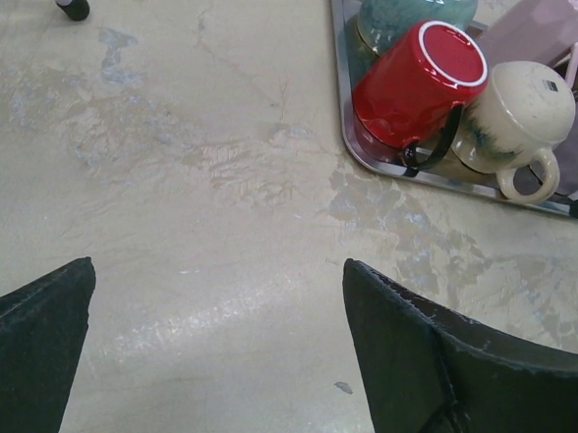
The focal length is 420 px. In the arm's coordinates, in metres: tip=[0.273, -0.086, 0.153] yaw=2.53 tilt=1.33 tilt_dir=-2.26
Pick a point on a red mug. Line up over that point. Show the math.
Red mug: pixel (415, 91)
Going straight down, the gripper lands at: (157, 336)
Offset right in the picture ~ 0.188 m
Offset up in the picture ~ 0.197 m
Picture right, in the arm's axes = (cos(yaw), sin(yaw)) = (cos(2.53), sin(2.53)) = (-0.819, 0.574)
Picture up, in the arm's axes = (-sin(yaw), cos(yaw)) = (-0.574, -0.819)
Move = offset right * picture right + offset up * picture up = 0.188 * (-0.819, 0.574) + 0.197 * (-0.574, -0.819) = (-0.267, -0.053) m
Goal = tip + move = (0.273, -0.086) + (-0.267, -0.053) = (0.006, -0.139) m
Length of the move = sqrt((-0.267)**2 + (-0.053)**2) = 0.272 m
Lined up before the move (within 0.02 m)? 0.272 >= 0.02, so no
